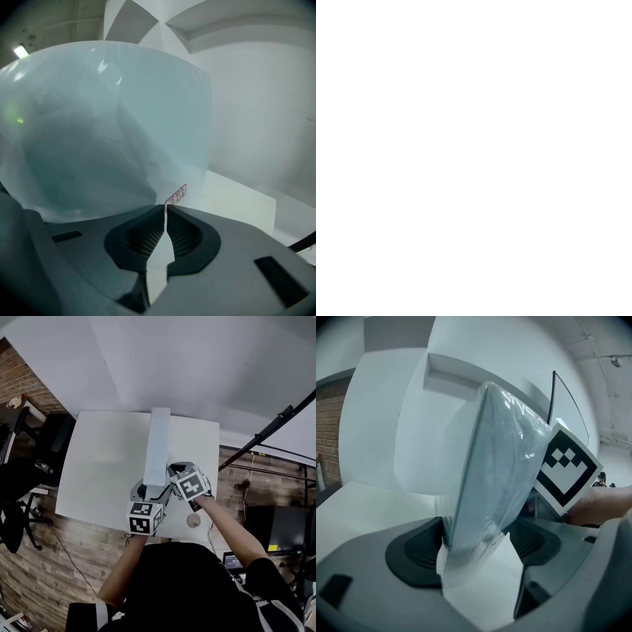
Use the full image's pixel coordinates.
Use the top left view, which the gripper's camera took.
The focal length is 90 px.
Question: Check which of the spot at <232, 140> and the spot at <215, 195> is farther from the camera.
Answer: The spot at <232, 140>

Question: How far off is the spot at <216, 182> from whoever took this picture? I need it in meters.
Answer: Approx. 0.321 m

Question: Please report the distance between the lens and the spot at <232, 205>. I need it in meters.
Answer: Approx. 0.243 m

